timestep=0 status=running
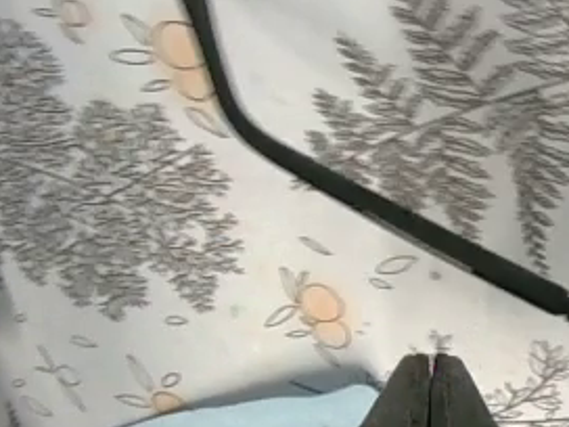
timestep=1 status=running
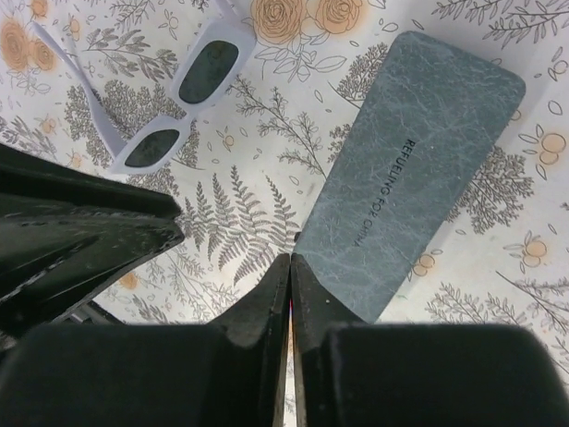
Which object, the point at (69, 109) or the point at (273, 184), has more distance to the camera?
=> the point at (69, 109)
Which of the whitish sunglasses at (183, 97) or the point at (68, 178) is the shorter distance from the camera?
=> the point at (68, 178)
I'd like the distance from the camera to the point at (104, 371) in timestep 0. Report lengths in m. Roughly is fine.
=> 0.22 m
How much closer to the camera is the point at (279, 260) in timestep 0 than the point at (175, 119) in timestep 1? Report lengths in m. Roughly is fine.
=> 0.08 m
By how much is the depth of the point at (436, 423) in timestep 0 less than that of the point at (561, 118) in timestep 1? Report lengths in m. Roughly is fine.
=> 0.08 m
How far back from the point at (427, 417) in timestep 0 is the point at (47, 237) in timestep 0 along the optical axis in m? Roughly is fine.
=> 0.10 m
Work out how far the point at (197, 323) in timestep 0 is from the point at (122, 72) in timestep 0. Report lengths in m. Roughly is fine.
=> 0.06 m
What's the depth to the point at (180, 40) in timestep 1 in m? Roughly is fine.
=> 0.27 m
